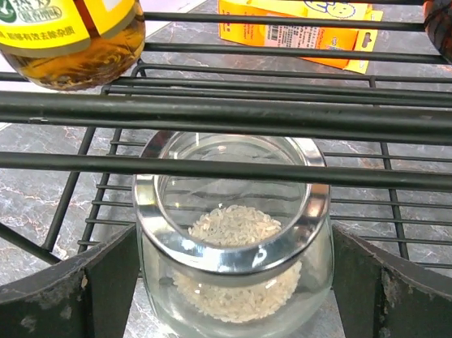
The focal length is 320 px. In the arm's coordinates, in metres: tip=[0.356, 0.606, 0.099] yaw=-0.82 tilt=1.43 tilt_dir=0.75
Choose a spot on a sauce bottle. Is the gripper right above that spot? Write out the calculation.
Sauce bottle: pixel (68, 44)
Where the gripper would land: (232, 233)
Error right in the picture ≈ -0.043 m
Error up in the picture ≈ 0.015 m
Picture right, in the arm's axes = (cos(yaw), sin(yaw)) = (cos(-0.82), sin(-0.82)) = (0.682, -0.731)
Picture up, in the arm's axes = (-sin(yaw), cos(yaw)) = (0.731, 0.682)
Move = error right × picture right + error up × picture up = -0.043 × (0.682, -0.731) + 0.015 × (0.731, 0.682) = (-0.018, 0.042) m
Target = tip + move = (0.356, 0.606) + (-0.018, 0.042) = (0.338, 0.648) m
Length of the move = √((-0.018)² + 0.042²) = 0.046 m
Lined up (within 0.02 m)? 0.046 ≥ 0.02, so no
